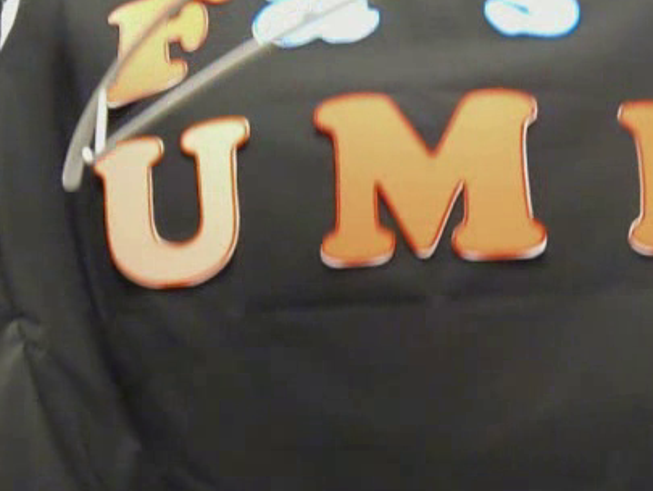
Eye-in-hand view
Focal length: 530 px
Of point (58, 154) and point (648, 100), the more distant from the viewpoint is point (58, 154).
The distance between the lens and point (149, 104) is 39.6 in.
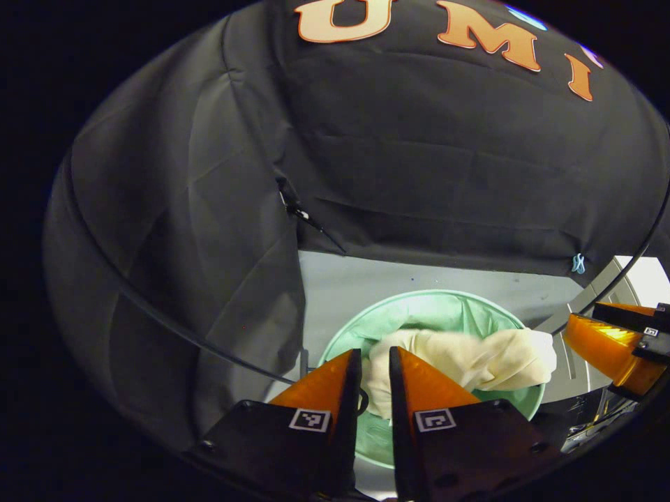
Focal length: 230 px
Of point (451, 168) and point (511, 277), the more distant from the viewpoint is point (511, 277).
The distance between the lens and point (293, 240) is 34.1 in.
